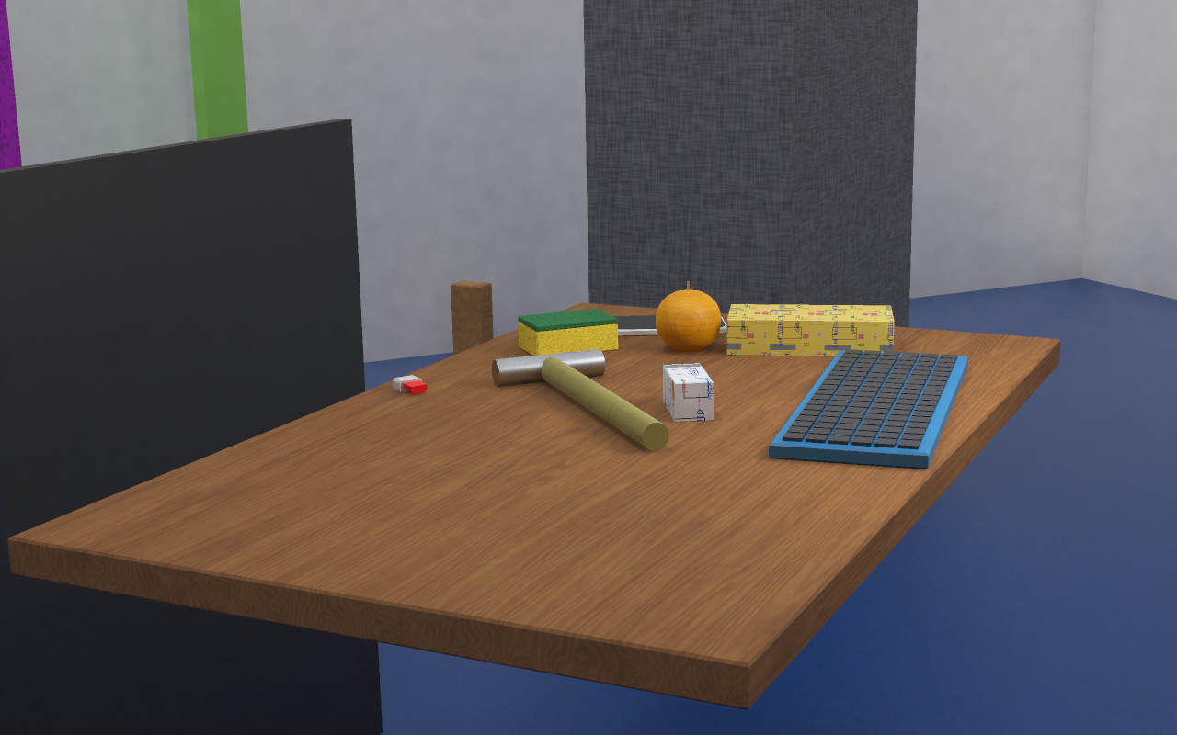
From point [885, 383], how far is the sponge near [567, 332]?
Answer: 37 centimeters.
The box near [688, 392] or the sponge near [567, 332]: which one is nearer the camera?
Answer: The box.
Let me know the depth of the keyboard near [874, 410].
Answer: 147 centimeters.
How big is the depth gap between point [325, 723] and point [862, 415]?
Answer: 77 centimeters.
